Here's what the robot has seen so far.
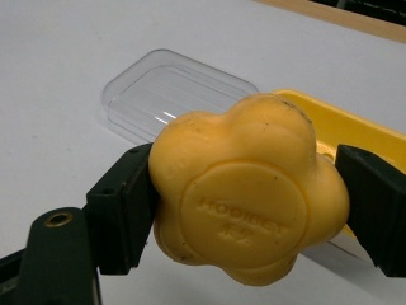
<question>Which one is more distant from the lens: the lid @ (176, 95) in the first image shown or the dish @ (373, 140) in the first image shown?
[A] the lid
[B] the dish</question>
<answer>[A] the lid</answer>
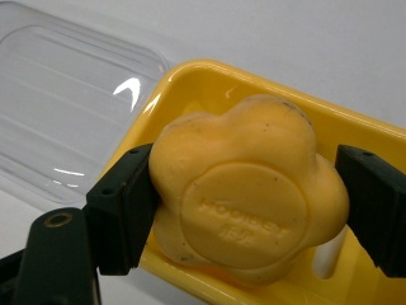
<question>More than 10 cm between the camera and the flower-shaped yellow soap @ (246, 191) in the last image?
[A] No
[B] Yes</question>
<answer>[A] No</answer>
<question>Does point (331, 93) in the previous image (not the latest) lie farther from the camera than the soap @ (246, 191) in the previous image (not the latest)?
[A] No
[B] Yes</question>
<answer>[B] Yes</answer>
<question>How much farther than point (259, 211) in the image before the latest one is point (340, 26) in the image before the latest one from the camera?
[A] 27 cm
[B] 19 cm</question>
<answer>[A] 27 cm</answer>
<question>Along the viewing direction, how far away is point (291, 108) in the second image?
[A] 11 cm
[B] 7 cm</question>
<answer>[B] 7 cm</answer>
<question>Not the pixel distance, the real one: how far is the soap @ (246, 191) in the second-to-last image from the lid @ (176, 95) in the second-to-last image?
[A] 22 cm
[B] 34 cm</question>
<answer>[A] 22 cm</answer>
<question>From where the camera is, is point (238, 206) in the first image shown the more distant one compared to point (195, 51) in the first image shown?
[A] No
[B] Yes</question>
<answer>[A] No</answer>
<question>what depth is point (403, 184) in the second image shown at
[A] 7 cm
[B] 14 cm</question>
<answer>[A] 7 cm</answer>
